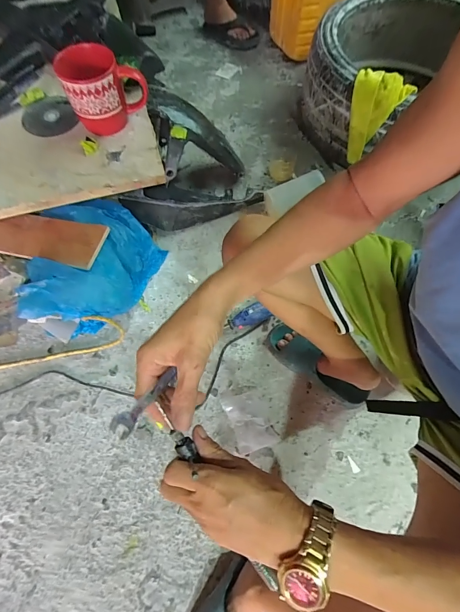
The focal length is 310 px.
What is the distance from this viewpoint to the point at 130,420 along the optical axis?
27.9 cm

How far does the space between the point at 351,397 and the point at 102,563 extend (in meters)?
0.62

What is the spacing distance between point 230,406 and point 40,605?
517mm

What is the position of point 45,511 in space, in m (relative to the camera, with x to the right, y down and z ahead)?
(-0.390, 0.436, 0.666)

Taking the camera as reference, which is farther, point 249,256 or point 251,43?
point 251,43

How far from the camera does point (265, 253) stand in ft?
1.06

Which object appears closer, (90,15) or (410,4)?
(90,15)

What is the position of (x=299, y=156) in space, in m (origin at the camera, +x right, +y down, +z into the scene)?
(0.223, -0.480, 1.009)

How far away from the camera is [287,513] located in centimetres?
25.7

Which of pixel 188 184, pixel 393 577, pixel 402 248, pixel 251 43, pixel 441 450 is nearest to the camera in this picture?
pixel 393 577

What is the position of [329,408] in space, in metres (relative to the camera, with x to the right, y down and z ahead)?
(0.235, 0.244, 0.745)

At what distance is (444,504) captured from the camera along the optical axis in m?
0.35

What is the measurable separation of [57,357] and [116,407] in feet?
0.67

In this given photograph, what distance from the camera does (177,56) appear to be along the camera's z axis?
1.27 m

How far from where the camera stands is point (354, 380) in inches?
26.43

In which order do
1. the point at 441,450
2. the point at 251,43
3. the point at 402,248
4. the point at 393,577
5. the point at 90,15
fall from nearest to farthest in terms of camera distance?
the point at 393,577, the point at 441,450, the point at 402,248, the point at 90,15, the point at 251,43

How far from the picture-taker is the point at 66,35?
24.37 inches

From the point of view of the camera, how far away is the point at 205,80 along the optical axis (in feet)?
3.99

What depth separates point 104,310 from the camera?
71.1 centimetres

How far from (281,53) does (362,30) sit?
0.30m

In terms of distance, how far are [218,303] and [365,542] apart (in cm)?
22.7

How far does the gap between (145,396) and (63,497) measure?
22.69 inches
